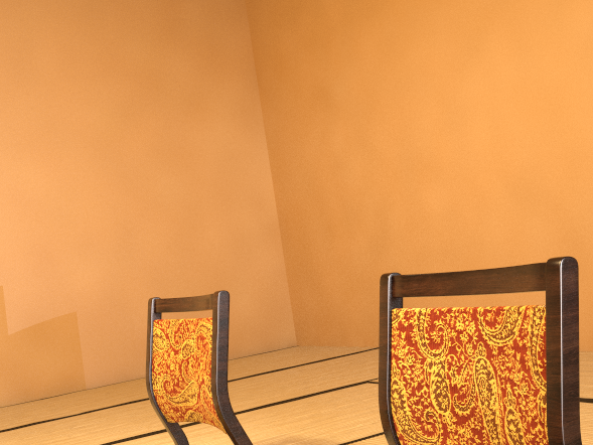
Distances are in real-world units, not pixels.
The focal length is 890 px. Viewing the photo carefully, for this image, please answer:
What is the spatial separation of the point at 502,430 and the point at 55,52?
4.68 metres

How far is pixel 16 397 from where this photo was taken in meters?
5.11

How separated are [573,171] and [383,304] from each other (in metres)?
2.55

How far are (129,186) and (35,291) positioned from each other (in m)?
0.89

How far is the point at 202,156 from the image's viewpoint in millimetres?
5900

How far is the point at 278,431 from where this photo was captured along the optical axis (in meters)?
3.15

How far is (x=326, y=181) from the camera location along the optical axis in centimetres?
559

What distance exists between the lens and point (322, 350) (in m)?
5.57

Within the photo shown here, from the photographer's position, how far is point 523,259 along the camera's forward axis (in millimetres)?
4244

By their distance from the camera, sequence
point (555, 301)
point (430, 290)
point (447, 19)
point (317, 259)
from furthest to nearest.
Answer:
point (317, 259) > point (447, 19) > point (430, 290) > point (555, 301)

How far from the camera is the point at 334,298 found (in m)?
5.65

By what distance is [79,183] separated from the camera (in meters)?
5.45

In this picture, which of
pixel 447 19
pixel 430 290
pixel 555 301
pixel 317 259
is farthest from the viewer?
pixel 317 259

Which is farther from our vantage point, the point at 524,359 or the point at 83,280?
the point at 83,280

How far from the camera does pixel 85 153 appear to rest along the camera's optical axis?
5.49 meters

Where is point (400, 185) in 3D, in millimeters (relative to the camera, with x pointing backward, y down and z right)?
(-4967, -203, 572)

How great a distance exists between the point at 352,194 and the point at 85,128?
1.71m

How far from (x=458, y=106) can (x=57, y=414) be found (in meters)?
2.53

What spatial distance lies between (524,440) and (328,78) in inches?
170

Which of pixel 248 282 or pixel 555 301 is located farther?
pixel 248 282

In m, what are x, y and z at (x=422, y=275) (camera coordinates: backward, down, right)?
(-1.57, 0.09, 0.22)

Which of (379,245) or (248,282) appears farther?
(248,282)

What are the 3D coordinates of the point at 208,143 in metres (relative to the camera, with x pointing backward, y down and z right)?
(-5.94, -0.53, -0.58)
